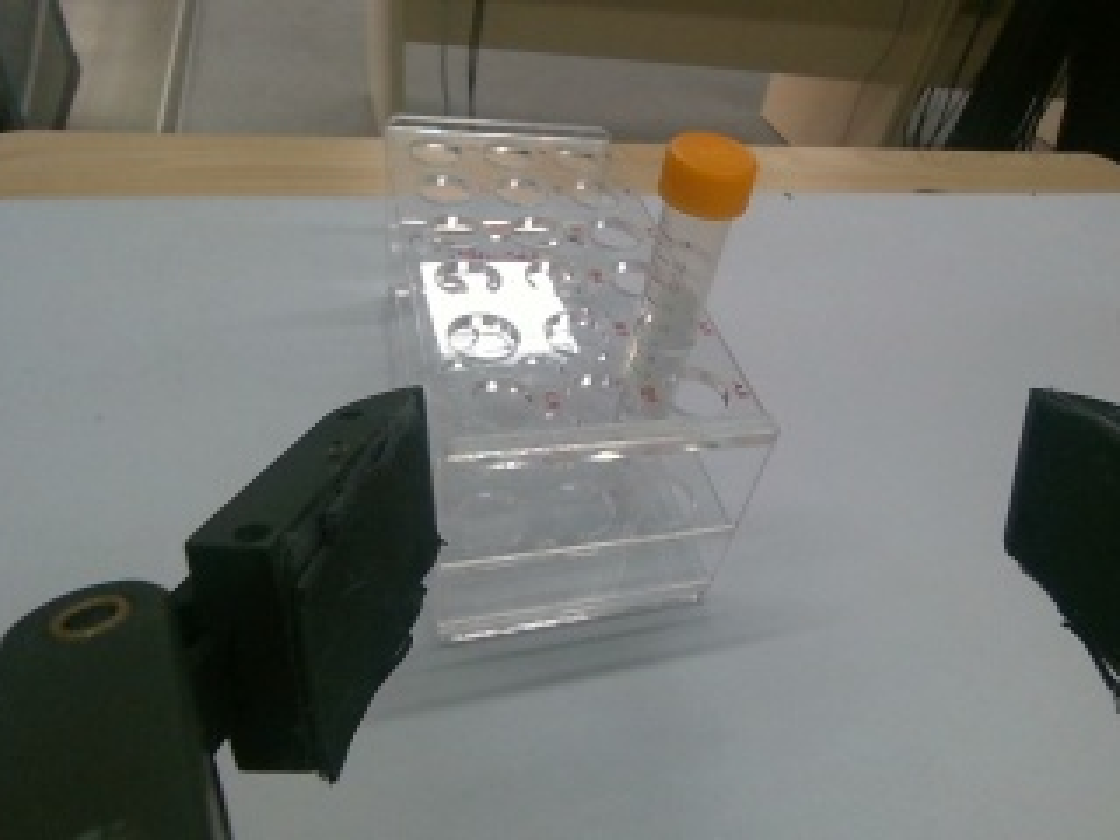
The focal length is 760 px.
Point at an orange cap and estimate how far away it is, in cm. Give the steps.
Position in the image: (708, 173)
Edges: (667, 165), (752, 186)
Apparent size = √((752 - 667)² + (186 - 165)²) = 88 px
Physical size ≈ 1.9 cm
Depth = focal length × physical size / apparent size = 760 × 1.9 / 88 = 16.4 cm
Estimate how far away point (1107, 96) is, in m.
1.32
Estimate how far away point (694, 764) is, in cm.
19.2
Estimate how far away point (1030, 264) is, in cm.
43.3
